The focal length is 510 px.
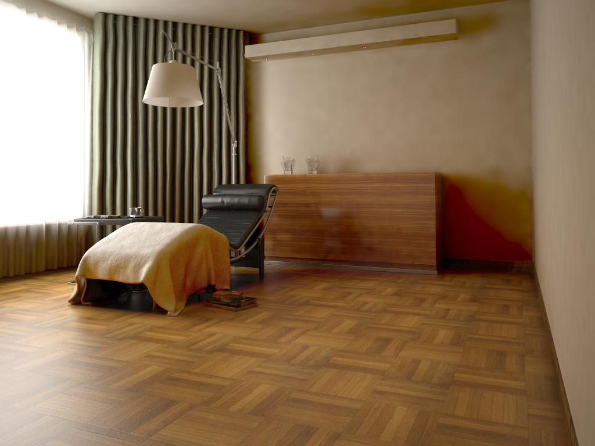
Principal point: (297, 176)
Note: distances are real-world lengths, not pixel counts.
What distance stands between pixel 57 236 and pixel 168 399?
3270mm

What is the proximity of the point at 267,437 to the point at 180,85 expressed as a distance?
2.74m

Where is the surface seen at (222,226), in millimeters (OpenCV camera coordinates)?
(-631, 419, 4301)

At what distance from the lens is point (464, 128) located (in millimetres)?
4828

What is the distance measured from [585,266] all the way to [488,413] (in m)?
0.83

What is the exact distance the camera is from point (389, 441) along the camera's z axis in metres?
1.51

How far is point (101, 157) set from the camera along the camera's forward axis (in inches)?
196

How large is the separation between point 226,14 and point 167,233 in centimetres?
260

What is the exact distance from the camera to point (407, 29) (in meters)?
4.83

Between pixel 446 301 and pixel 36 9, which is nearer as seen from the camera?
pixel 446 301

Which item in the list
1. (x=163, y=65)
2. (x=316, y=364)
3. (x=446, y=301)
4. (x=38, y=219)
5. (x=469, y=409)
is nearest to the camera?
(x=469, y=409)

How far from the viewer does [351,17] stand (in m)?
5.15

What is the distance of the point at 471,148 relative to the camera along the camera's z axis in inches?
189

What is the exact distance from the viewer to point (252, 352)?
2.35 metres

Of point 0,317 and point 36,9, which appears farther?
point 36,9

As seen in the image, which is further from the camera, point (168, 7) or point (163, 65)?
point (168, 7)

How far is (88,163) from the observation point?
16.3ft

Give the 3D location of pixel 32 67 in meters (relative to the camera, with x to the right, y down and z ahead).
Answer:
(-2.29, -0.95, 4.44)

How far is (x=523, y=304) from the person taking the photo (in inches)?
130

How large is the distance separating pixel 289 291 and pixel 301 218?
132cm

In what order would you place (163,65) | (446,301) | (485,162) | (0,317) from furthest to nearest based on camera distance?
(485,162) → (163,65) → (446,301) → (0,317)

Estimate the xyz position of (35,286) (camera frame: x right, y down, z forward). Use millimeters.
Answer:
(-2039, 849, 3988)

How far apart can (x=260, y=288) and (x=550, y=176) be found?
7.57 feet
